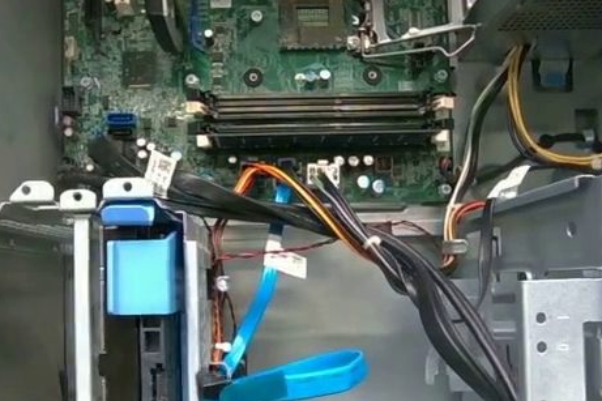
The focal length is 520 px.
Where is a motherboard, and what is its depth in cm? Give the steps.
Position in the image: (250, 73)
Edge pixels: (65, 75), (453, 75)
Apparent size = 453 - 65 = 388 px
True size: about 24.3 cm
Depth = focal length * true size / apparent size = 520 * 24.3 / 388 = 32.6 cm
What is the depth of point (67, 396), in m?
0.33
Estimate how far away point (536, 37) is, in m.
0.30
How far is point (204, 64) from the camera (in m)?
0.32
